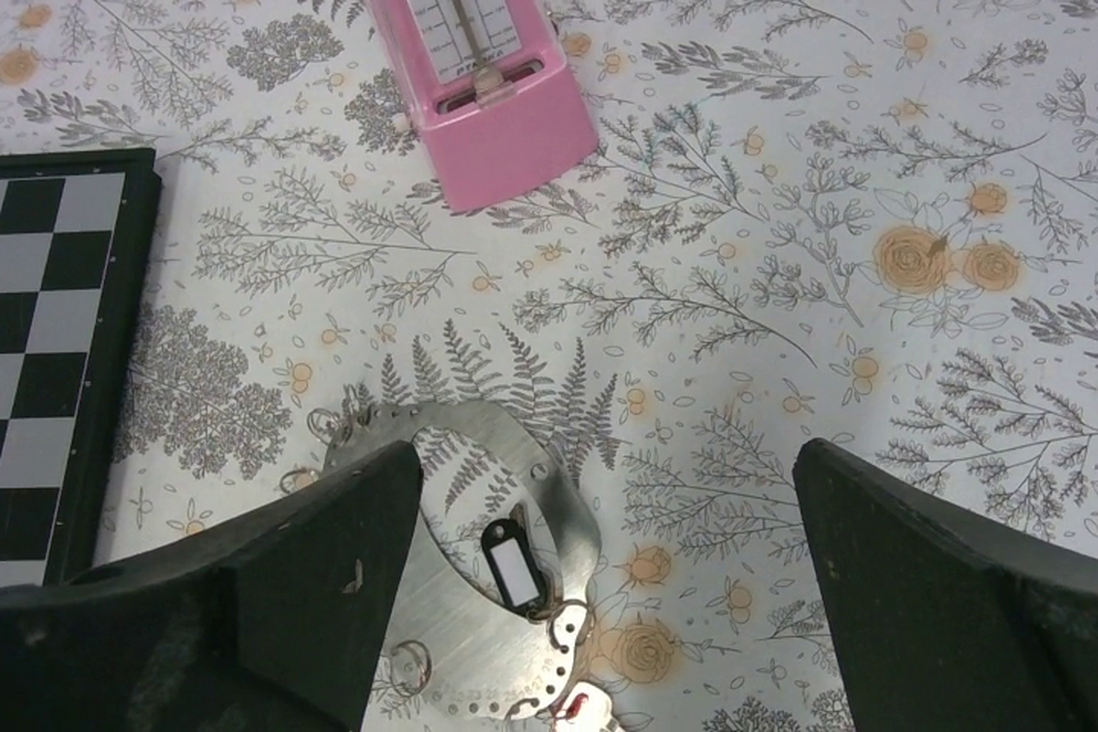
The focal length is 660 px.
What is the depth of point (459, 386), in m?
0.348
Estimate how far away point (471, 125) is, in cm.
32.1
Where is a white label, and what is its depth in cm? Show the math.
Location: (507, 555)
Edge pixels: (501, 543), (527, 601)
Apparent size = √((527 − 501)² + (601 − 543)²) = 64 px
Real size ≈ 3.0 cm
Depth = focal length × real size / apparent size = 660 × 3.0 / 64 = 30.9 cm
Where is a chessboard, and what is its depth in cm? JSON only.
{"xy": [54, 209], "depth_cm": 37.1}
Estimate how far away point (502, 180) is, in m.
0.361
